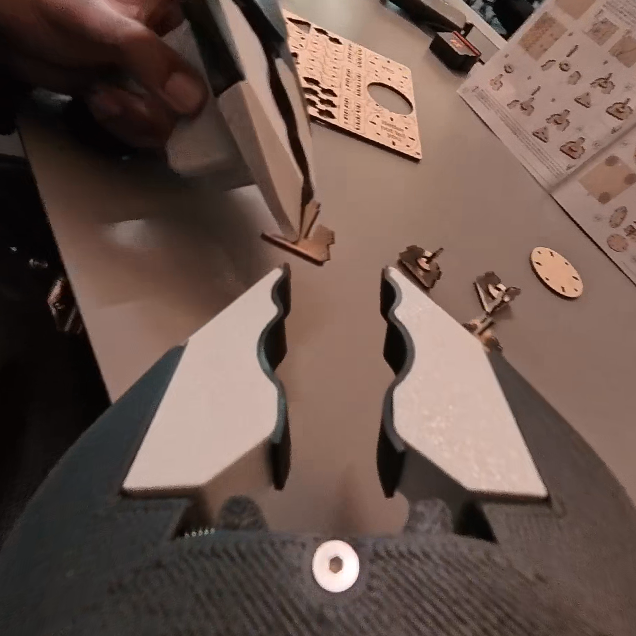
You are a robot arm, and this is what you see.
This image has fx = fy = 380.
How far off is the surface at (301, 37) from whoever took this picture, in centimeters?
37.9 centimeters.

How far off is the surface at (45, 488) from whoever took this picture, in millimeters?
Maybe 66 millimeters.

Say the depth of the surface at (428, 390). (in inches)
3.2 inches from the camera.

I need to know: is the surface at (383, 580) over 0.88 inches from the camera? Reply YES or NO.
YES

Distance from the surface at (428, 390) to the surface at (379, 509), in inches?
approx 4.6 inches

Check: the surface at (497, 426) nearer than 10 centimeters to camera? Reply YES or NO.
YES

